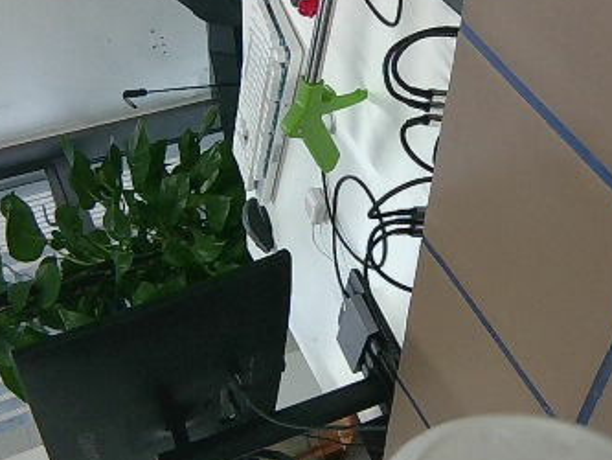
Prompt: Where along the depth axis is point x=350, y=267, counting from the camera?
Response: 1.235 metres

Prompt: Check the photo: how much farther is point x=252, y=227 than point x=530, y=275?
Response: 0.943 metres

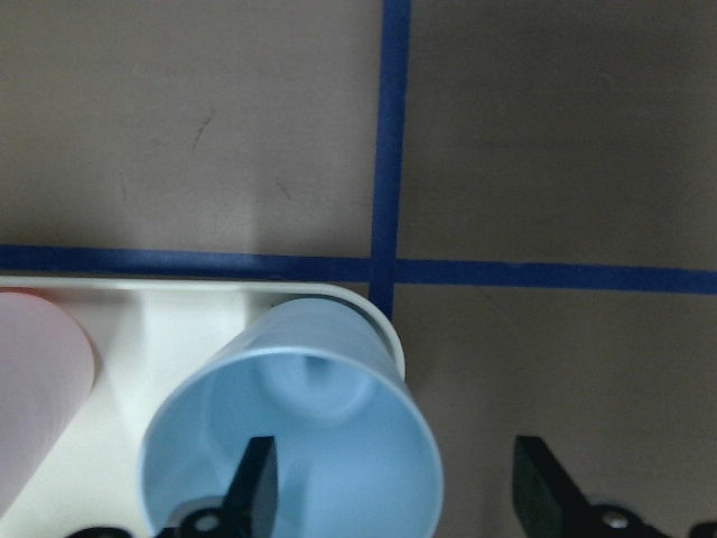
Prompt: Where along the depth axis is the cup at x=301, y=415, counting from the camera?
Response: 0.214 metres

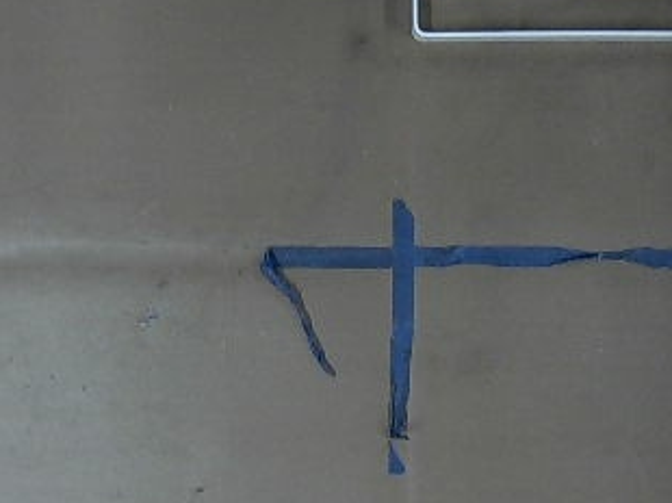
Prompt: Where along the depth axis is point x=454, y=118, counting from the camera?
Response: 0.461 metres

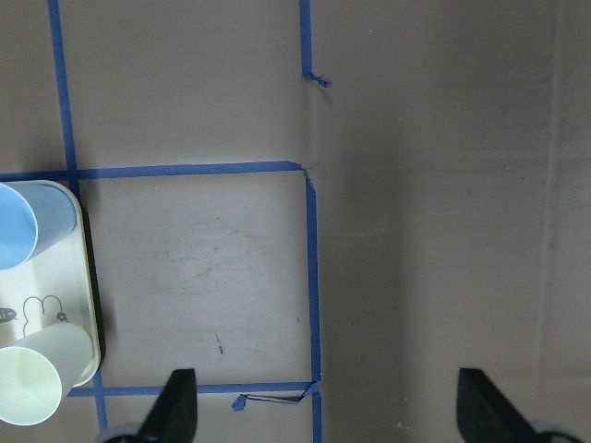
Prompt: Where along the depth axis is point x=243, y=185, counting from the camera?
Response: 0.433 metres

